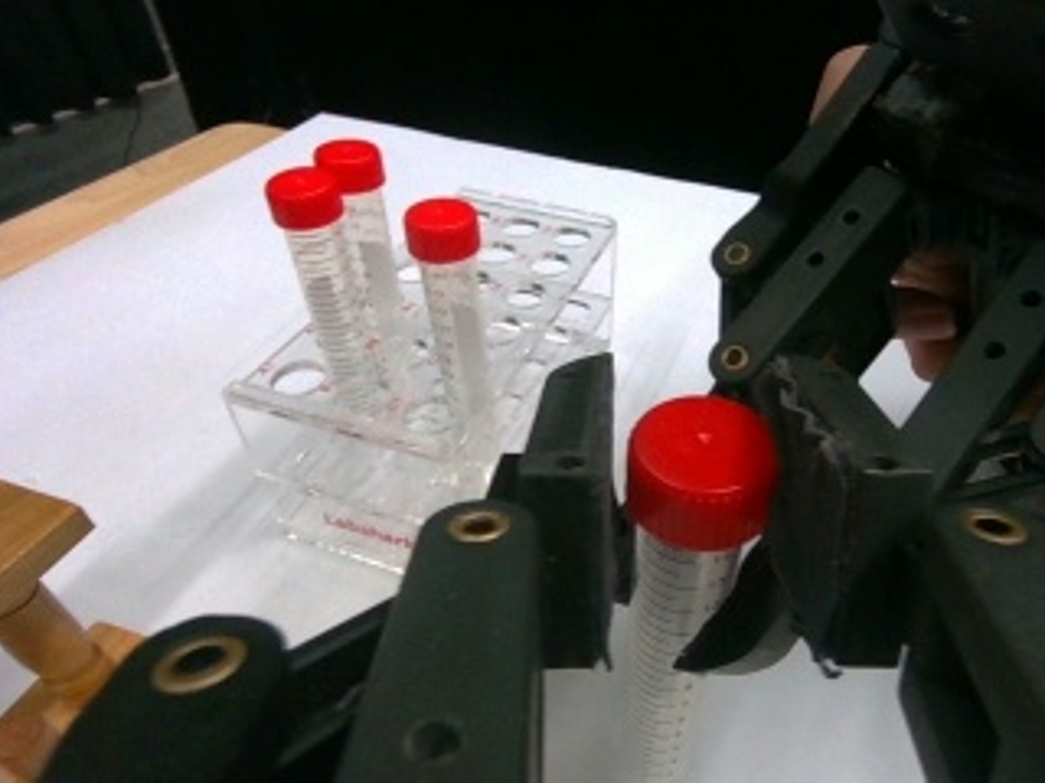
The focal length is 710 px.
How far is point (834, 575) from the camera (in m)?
0.075
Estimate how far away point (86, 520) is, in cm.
17.0
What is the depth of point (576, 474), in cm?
7.4
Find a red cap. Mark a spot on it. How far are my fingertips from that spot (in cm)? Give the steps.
Where the fingertips would meet: at (687, 439), depth ≈ 11.4 cm
Red cap: at (700, 448), depth ≈ 9.0 cm
Forward = object depth - fingertip depth = 9.0 - 11.4 = -2.4 cm
Right of the fingertips ≈ 0.0 cm
Down from the fingertips ≈ 0.0 cm
Distance = sqrt(forward^2 + right^2 + down^2) = sqrt((-2.4)^2 + 0.0^2 + 0.0^2) = 2.4 cm
